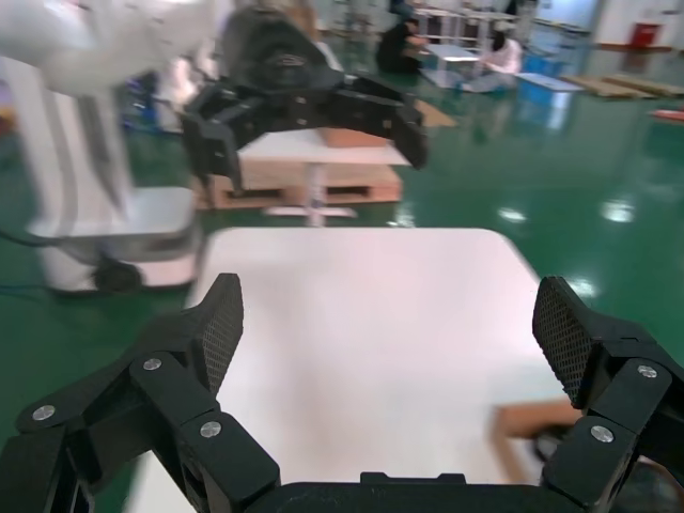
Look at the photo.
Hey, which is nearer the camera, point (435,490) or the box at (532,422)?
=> Point (435,490)
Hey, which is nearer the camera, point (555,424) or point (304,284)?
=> Point (555,424)
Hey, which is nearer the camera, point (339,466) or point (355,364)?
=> Point (339,466)
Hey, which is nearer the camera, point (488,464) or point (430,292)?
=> Point (488,464)
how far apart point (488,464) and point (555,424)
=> 88 mm
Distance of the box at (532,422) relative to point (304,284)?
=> 398 mm
